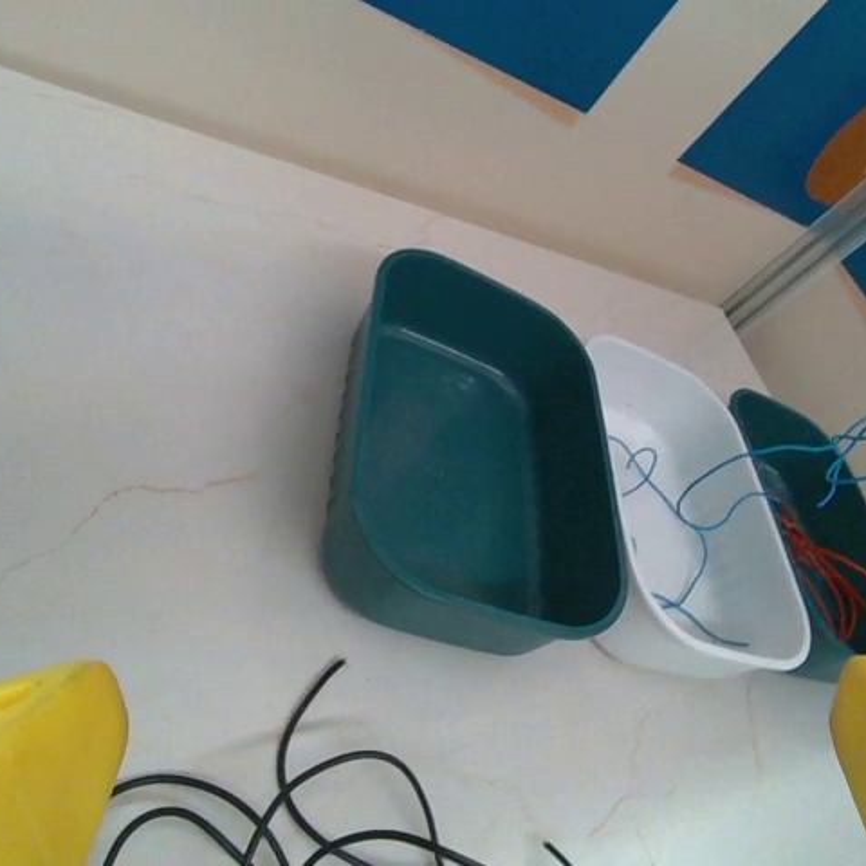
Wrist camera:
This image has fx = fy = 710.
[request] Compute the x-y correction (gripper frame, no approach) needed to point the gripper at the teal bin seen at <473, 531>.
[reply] 2 millimetres right, then 167 millimetres down
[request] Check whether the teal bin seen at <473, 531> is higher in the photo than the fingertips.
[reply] yes
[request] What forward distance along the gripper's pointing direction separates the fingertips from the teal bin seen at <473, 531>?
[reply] 291 millimetres
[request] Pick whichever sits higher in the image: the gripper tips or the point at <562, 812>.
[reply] the gripper tips
